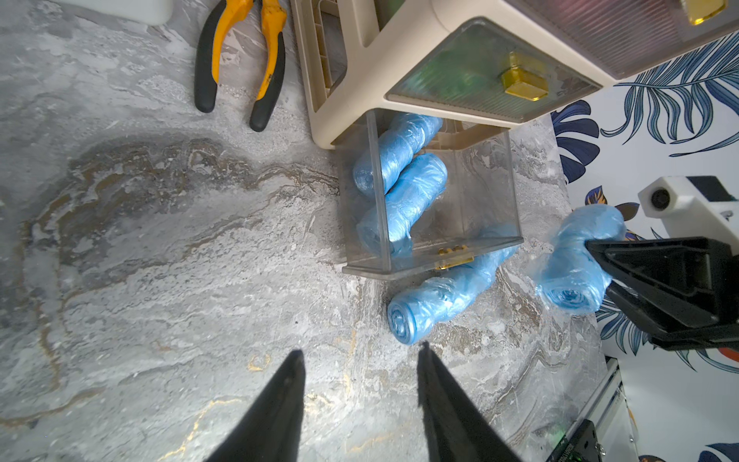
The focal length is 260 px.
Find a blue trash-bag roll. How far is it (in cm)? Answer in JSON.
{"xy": [570, 278], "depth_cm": 22.3}
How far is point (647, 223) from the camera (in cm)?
50.8
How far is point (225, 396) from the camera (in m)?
0.167
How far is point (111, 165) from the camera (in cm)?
15.3
